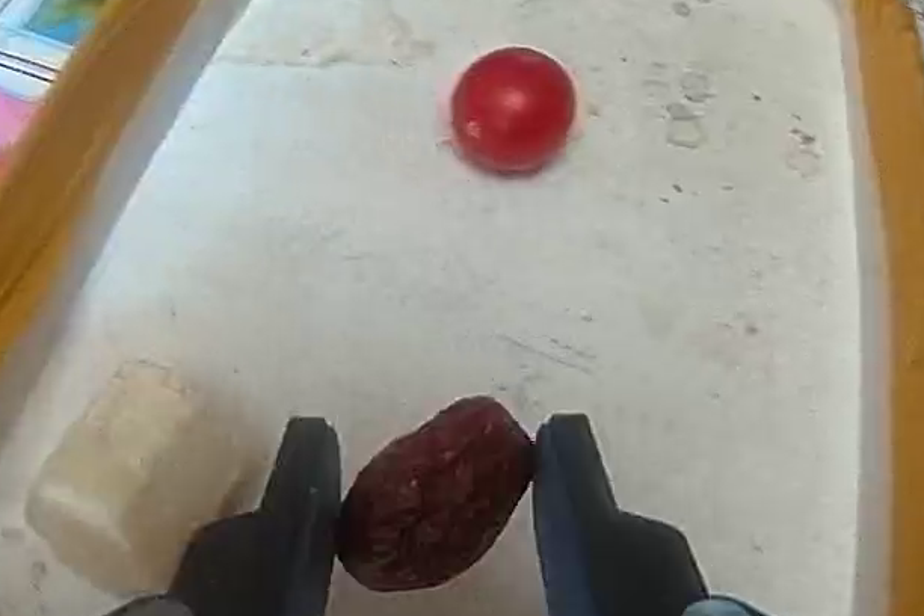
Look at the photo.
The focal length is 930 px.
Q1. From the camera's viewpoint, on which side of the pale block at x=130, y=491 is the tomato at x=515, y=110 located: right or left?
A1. right

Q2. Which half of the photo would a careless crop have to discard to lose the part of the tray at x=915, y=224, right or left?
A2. right

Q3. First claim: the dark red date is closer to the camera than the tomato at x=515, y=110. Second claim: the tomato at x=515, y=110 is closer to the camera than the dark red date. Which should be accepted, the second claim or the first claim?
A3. the first claim

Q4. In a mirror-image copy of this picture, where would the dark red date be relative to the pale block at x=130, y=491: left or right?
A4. left

